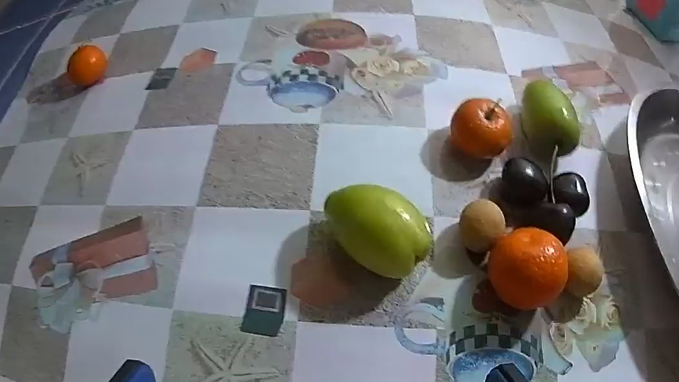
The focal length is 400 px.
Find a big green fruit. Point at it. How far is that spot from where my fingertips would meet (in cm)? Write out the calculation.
Where the fingertips would meet: at (315, 350), depth: about 13.1 cm
Big green fruit: at (379, 228), depth: about 17.0 cm
Ahead = object depth - fingertip depth = 17.0 - 13.1 = 3.9 cm
Right of the fingertips: about 2.8 cm
Down from the fingertips: about -4.3 cm
Total distance = sqrt(ahead^2 + right^2 + down^2) = sqrt(3.9^2 + 2.8^2 + (-4.3)^2) = 6.4 cm
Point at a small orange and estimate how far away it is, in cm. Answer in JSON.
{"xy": [529, 257], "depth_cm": 15.9}
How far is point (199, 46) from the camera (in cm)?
28.1
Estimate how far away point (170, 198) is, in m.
0.225
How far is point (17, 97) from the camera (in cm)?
29.6
